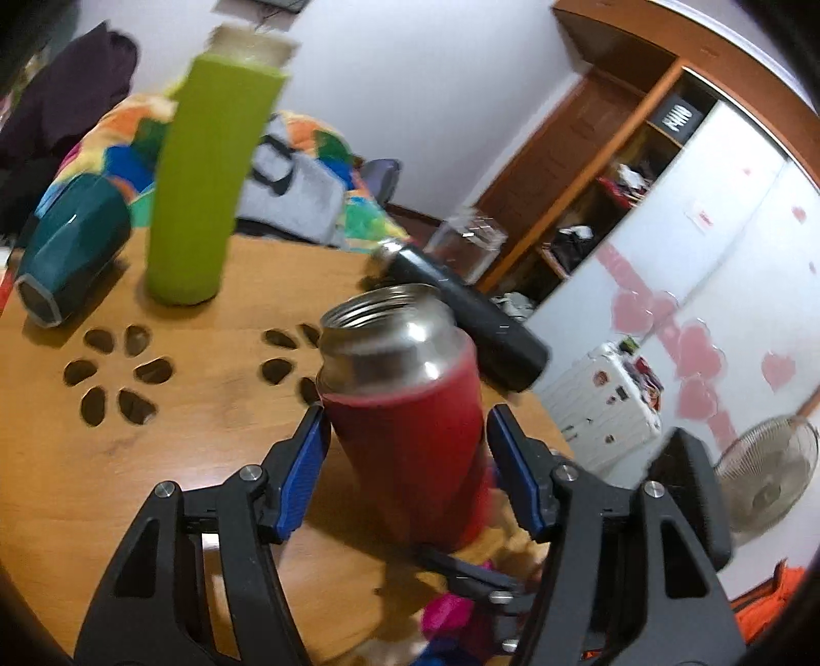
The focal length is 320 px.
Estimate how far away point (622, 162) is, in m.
1.21
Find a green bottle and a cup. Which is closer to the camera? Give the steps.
Green bottle: pixel (205, 169), depth ≈ 12.9 cm
Cup: pixel (405, 425), depth ≈ 9.1 cm
Compare the depths: 9.1 < 12.9
Closer to the camera: cup
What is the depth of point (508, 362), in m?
0.30
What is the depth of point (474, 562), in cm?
15.9
